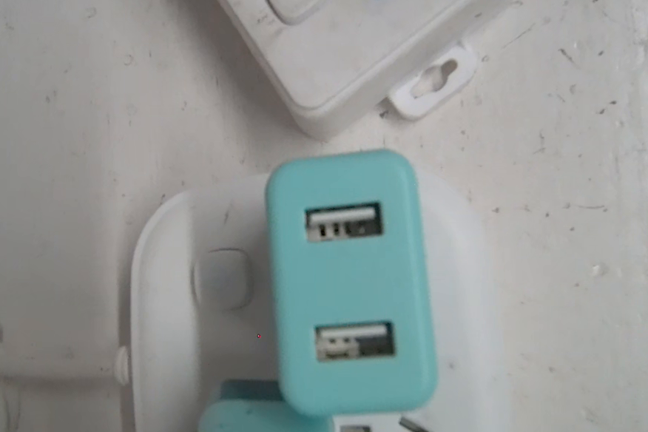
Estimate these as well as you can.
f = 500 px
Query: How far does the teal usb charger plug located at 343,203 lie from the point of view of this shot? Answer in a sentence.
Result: The camera's distance to the teal usb charger plug located at 343,203 comes out to 8.2 centimetres.
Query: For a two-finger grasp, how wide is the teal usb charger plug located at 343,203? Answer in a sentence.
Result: Edge to edge, the teal usb charger plug located at 343,203 spans 2.5 centimetres.
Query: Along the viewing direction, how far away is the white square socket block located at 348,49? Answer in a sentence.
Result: From the viewpoint of this photo, the white square socket block located at 348,49 is 13.2 centimetres away.
